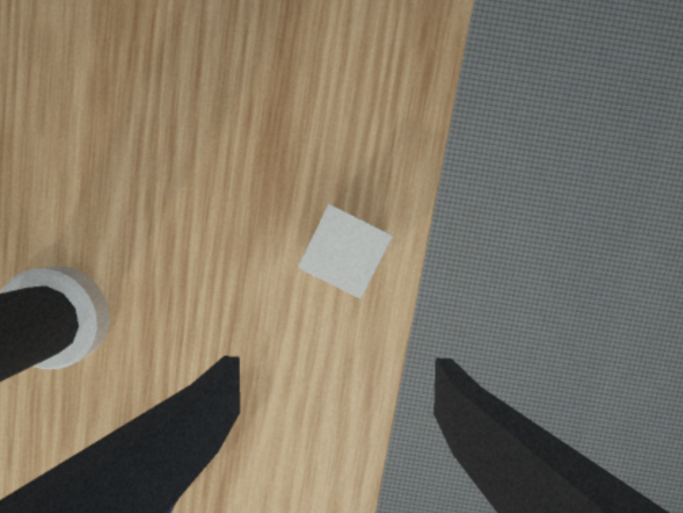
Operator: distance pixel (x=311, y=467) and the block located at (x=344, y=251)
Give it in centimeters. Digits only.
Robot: 22.0
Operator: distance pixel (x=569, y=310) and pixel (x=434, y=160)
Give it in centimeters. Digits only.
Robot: 107.7
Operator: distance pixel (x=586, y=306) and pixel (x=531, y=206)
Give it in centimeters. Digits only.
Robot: 36.2
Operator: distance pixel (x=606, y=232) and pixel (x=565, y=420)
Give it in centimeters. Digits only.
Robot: 61.8
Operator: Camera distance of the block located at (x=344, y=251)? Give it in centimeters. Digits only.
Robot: 26.3
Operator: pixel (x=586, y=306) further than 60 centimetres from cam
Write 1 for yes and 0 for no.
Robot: 1
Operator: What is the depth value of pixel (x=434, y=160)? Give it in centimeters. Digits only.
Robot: 30.6
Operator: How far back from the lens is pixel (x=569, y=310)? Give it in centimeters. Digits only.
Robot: 113.2
